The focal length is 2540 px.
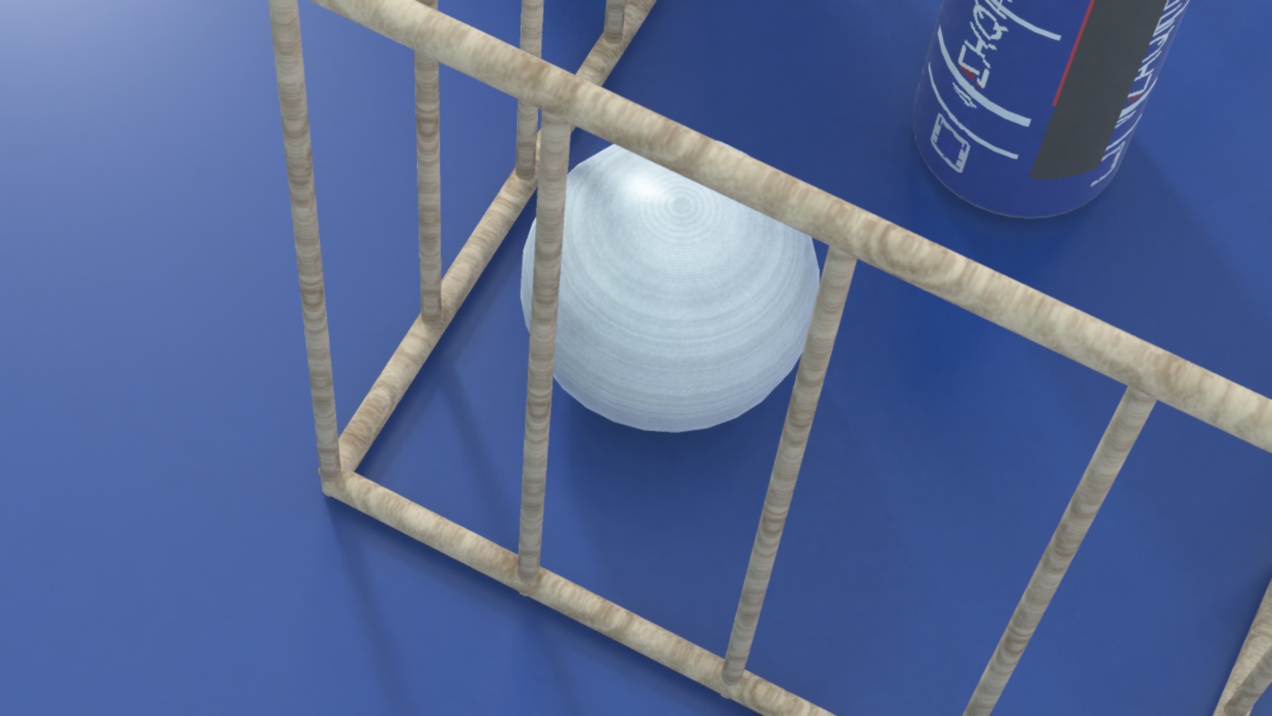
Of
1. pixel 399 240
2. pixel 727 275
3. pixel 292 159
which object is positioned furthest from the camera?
pixel 399 240

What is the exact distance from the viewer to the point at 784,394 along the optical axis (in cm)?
59.4

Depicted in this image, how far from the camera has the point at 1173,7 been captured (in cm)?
55.1

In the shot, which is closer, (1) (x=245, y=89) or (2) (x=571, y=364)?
(2) (x=571, y=364)

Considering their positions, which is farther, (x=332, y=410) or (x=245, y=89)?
(x=245, y=89)

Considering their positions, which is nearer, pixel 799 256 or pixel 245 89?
pixel 799 256

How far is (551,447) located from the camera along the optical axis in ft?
1.916

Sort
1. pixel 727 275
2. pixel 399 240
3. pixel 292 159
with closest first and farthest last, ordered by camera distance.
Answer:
pixel 292 159 < pixel 727 275 < pixel 399 240

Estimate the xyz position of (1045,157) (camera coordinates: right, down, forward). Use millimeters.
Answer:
(95, -47, 593)

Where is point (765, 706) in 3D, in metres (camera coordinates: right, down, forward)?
(0.028, 0.075, 0.550)

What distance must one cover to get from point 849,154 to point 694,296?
0.352 feet

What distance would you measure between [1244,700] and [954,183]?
14.6cm

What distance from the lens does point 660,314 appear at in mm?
535

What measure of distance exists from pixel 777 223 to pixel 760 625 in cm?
9.1

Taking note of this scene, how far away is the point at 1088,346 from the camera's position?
0.377 metres

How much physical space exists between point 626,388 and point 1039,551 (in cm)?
10.7

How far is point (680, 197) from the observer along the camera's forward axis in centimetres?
53.9

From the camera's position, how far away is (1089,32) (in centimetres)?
54.9

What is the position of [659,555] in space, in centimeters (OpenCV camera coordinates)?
(0.5, 4.5, 57.3)

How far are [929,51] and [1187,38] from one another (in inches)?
3.33

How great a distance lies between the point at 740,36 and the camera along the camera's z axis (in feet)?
2.105

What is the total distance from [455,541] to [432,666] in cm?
2.8

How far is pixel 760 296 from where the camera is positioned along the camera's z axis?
541 millimetres
